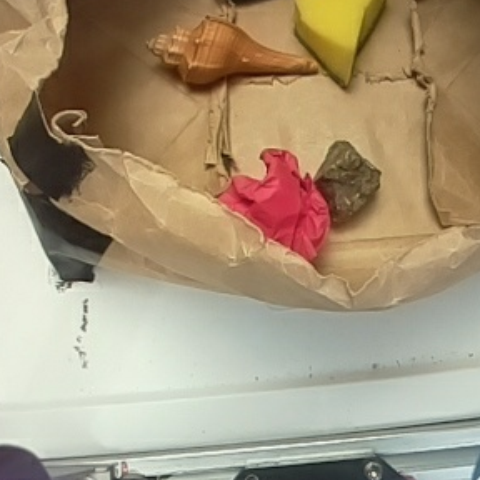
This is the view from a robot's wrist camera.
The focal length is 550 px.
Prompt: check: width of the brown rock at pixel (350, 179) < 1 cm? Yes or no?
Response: No.

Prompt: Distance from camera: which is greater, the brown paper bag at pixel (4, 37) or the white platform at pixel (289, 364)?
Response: white platform

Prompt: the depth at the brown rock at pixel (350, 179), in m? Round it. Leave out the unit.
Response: 0.26

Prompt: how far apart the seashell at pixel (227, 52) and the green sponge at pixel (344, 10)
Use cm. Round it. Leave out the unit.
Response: 6

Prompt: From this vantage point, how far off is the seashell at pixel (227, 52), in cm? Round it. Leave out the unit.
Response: 27

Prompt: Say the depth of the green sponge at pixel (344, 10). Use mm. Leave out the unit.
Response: 265

